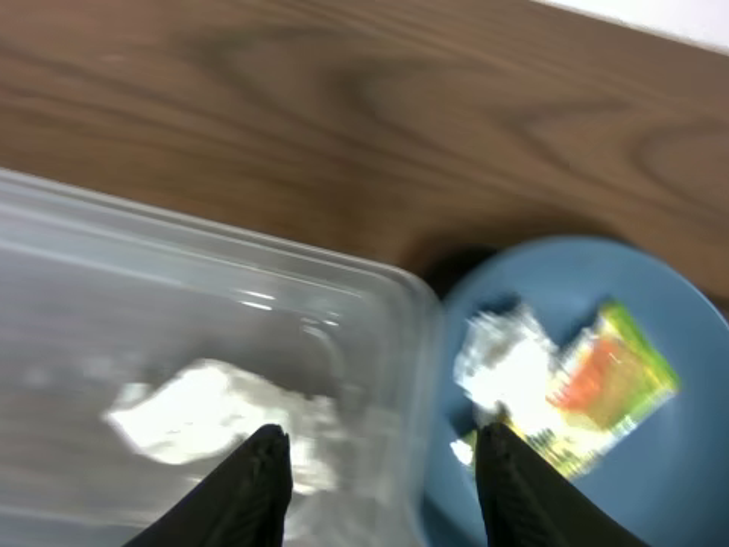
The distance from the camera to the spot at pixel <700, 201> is 33.9 centimeters.
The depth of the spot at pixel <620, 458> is 28.2 centimeters.
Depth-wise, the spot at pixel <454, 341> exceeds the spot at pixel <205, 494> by 20.4 centimeters.
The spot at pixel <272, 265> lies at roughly 26.8 centimeters from the camera.
